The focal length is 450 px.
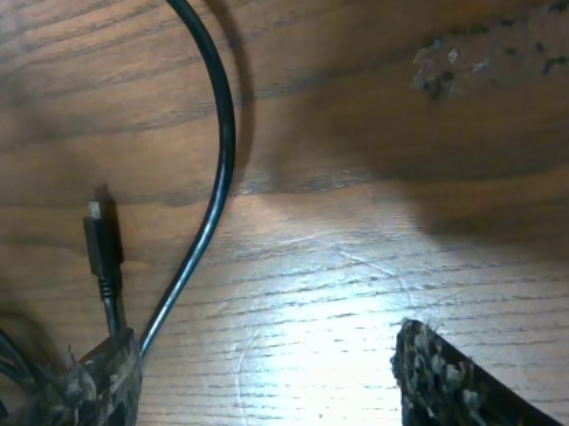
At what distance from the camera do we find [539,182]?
0.11 meters

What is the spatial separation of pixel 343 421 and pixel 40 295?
0.415 ft

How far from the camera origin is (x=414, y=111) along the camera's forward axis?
120 mm

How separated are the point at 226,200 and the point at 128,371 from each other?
0.06 metres

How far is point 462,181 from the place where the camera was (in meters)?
0.12

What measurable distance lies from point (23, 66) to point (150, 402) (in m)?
0.13

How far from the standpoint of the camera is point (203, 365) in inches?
6.18

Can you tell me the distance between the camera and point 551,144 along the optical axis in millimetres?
112

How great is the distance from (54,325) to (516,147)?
17.5cm

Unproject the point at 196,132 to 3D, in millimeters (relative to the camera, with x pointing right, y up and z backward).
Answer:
(-28, 26, -140)

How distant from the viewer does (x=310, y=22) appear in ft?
0.40

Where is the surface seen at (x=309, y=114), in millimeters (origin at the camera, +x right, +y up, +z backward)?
(7, 28, -128)

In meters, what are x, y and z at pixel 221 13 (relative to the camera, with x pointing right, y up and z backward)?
(-0.019, 0.059, -0.130)

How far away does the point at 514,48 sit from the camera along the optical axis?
0.11 metres

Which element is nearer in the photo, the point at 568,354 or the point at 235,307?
the point at 568,354

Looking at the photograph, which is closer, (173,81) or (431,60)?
(431,60)

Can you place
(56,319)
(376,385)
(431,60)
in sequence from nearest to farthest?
(431,60) < (376,385) < (56,319)

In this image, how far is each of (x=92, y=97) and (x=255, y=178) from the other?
6.5 cm

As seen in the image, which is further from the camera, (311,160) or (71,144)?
(71,144)

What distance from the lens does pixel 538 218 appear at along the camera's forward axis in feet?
0.38

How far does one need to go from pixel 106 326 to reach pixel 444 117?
0.14 m

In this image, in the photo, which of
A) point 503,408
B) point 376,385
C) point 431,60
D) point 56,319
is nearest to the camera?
point 503,408

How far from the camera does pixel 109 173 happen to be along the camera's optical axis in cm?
15.3
